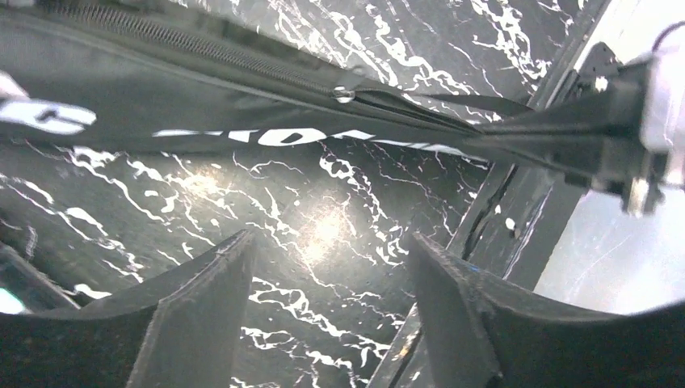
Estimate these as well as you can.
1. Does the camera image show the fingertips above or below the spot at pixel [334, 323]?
above
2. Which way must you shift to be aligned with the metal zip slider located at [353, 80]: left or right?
right
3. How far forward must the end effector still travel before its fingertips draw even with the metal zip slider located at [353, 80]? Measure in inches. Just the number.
4.5
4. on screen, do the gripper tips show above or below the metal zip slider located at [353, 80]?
below
